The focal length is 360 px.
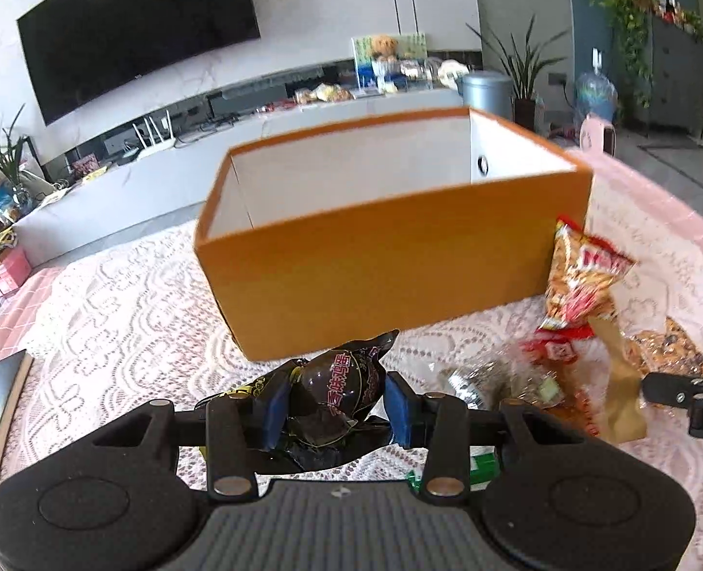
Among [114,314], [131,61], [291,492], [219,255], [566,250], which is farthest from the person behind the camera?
[131,61]

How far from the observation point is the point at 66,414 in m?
0.246

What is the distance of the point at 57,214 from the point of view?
137.2 cm

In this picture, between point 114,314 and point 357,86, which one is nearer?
point 114,314

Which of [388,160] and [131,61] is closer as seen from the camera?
[388,160]

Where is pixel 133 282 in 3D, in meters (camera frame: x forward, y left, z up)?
(0.398, 0.274, 0.005)

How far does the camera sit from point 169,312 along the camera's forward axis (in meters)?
0.340

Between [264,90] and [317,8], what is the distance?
0.506 metres

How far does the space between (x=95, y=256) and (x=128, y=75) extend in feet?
4.479

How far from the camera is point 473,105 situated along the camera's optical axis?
1430 millimetres

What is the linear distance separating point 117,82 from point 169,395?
1735 millimetres

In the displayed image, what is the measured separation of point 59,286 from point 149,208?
127.3cm

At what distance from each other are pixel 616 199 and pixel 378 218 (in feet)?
1.372

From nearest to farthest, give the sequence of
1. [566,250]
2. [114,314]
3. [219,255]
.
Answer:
1. [219,255]
2. [566,250]
3. [114,314]

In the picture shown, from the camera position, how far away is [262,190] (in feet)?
1.301

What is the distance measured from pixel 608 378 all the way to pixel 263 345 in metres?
0.264

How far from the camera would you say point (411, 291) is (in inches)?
10.06

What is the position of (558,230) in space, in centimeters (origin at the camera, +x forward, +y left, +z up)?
(24.4, -15.9, 4.3)

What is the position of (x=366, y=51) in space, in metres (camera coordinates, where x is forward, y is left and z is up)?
(1.525, -0.080, 1.158)

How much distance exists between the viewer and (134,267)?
42.6cm

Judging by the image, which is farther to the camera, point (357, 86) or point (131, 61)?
point (357, 86)

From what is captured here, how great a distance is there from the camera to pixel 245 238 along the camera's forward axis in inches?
8.11

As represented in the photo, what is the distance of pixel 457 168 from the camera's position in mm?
427
